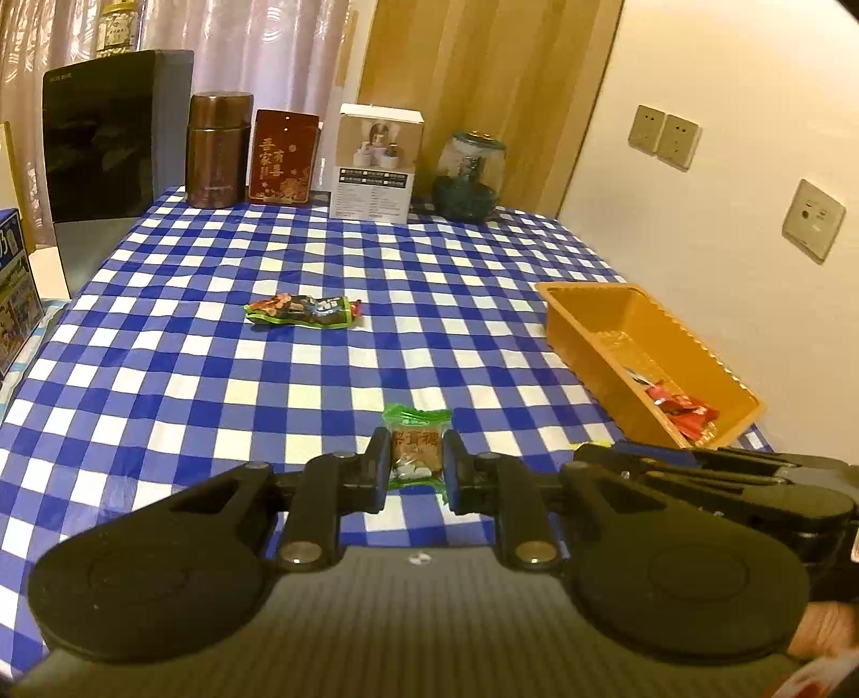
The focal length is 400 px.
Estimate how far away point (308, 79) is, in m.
1.206
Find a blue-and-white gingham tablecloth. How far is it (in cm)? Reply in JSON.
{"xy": [214, 376], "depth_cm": 31.4}
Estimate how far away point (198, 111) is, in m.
0.478
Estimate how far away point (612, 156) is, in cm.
68.6
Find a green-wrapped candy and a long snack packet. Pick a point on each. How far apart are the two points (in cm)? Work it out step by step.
Green-wrapped candy: at (416, 448), depth ~ 13.7 cm
Long snack packet: at (301, 310), depth ~ 38.9 cm
Difference across the image ~ 13.3 cm
Depth difference = 38.9 - 13.7 = 25.2 cm
Total distance = sqrt(difference across the image**2 + depth difference**2) = sqrt(13.3**2 + 25.2**2) = 28.5 cm
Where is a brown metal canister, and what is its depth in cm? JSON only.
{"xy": [217, 150], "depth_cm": 52.3}
